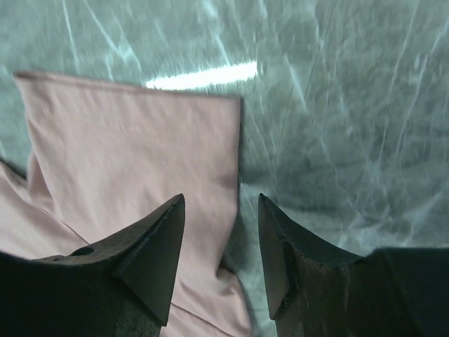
I need to move sideways to line up with the pink fabric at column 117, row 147, and the move is 0.071 metres to the left.
For the fingertips to be even with the pink fabric, the arm must advance 0.047 metres.
